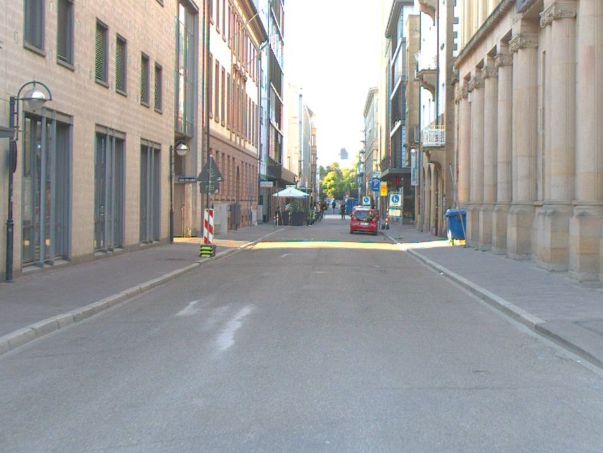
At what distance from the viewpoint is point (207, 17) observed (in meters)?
48.1

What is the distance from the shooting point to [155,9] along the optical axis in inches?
1379

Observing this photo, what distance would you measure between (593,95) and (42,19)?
11729 mm

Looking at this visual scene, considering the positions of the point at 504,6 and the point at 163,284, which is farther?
the point at 504,6

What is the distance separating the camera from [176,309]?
15256mm

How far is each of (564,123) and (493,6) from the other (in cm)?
1185

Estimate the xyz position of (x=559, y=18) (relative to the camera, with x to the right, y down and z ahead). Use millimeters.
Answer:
(5945, -4570, 23130)

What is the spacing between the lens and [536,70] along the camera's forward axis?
90.4 feet

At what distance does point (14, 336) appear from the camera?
12.1 meters

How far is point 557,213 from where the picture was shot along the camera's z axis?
2304cm

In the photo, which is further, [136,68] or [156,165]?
[156,165]

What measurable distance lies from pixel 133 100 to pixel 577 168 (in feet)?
47.0

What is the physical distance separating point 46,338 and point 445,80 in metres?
38.5

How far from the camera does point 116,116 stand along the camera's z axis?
29.1 m

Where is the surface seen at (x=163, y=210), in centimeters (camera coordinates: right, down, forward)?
(-488, -54, 3676)

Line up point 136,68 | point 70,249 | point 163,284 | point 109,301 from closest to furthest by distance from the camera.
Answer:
point 109,301 → point 163,284 → point 70,249 → point 136,68

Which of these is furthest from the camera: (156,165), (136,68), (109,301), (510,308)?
(156,165)

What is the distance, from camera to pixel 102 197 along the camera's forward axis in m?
28.5

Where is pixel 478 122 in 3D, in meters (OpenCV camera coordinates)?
(6.54, -3.66, 37.38)

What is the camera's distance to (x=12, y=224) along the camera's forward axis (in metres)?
19.9

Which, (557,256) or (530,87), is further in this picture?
(530,87)

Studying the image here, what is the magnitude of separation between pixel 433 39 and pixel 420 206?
14.4 metres

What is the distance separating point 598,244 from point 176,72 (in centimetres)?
2256
